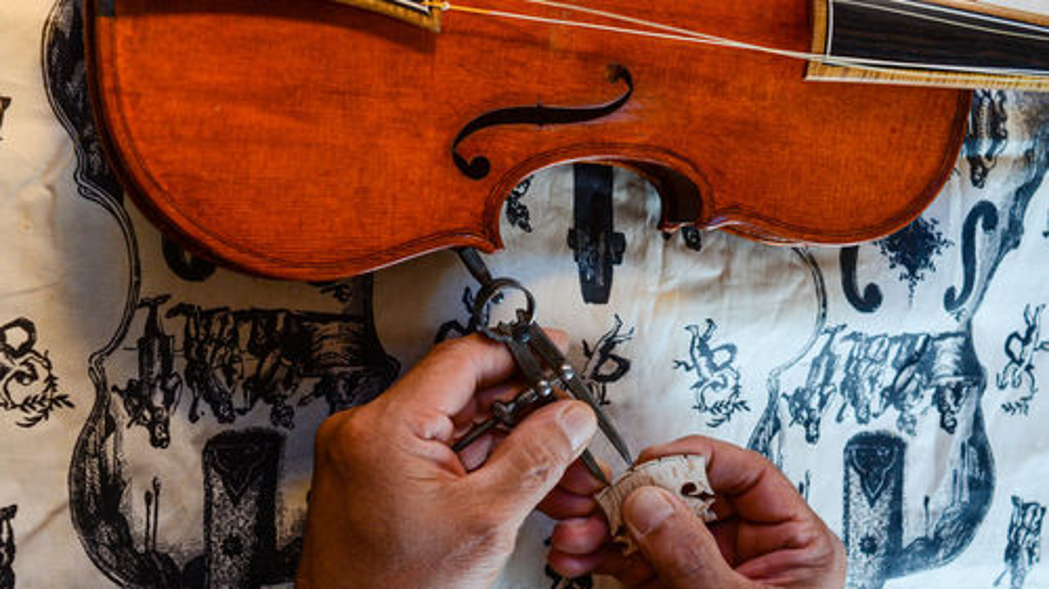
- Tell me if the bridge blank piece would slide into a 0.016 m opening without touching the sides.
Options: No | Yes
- No
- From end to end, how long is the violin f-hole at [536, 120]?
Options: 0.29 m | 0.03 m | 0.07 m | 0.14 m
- 0.07 m
